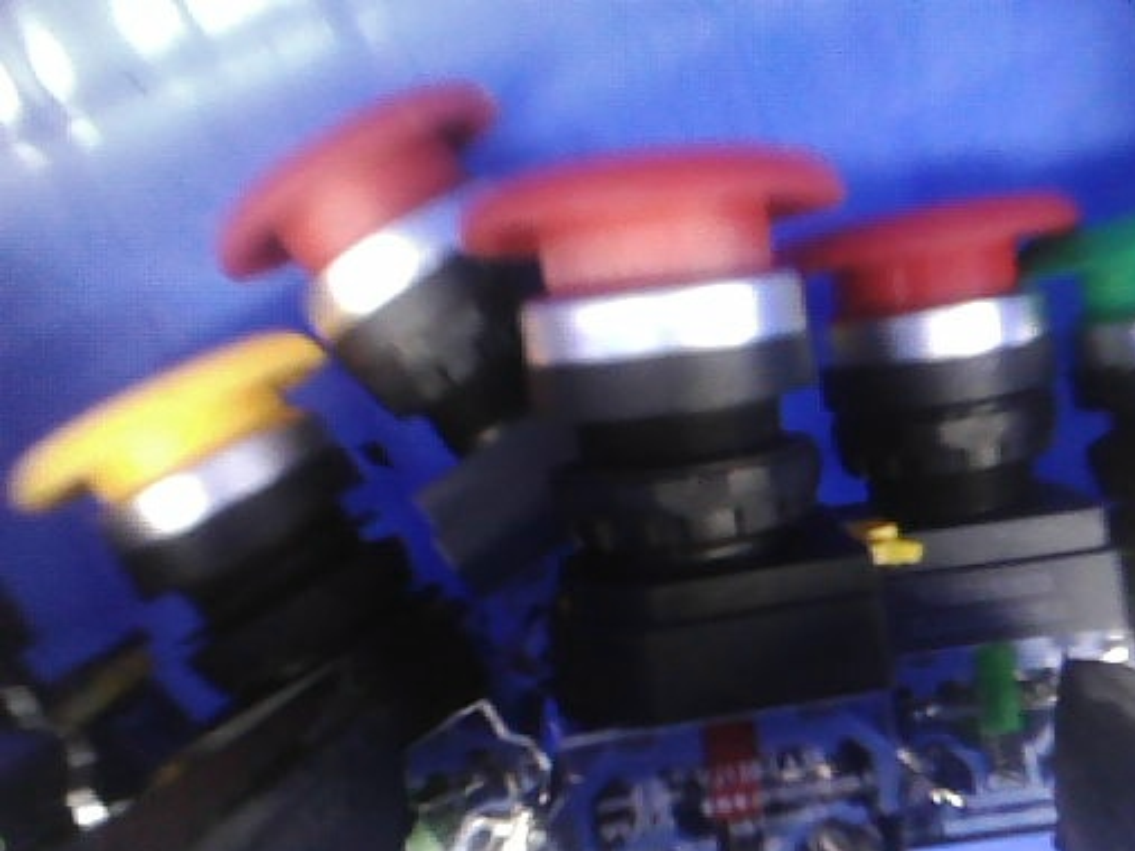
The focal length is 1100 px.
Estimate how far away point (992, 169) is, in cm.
15.2
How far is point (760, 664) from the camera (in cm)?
10.4
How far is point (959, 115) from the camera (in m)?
0.15
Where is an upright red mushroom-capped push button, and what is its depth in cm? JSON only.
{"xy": [650, 236], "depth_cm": 10.0}
